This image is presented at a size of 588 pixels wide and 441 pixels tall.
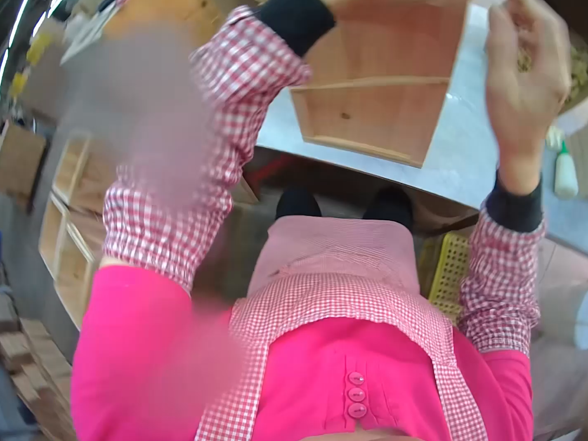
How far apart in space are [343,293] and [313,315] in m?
0.039

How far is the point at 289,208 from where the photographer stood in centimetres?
79.8

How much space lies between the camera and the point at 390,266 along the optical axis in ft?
1.731

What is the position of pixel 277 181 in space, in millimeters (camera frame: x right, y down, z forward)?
(-86, -199, 1290)

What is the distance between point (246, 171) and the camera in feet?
3.605

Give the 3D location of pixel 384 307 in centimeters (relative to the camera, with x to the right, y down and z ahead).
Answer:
(7.6, 7.5, 19.8)

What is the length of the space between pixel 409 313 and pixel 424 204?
59.8 centimetres

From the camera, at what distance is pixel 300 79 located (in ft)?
0.550

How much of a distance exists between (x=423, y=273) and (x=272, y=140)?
0.739m

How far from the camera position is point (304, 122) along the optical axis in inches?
16.89

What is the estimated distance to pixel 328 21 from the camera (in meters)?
0.145

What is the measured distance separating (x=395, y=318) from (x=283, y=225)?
0.486 meters

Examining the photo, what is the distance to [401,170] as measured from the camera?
442 mm

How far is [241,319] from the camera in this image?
8.38 inches

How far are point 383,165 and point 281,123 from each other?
0.244 metres

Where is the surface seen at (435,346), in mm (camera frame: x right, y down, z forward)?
(129, 120, 190)

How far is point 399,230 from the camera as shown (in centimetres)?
59.5
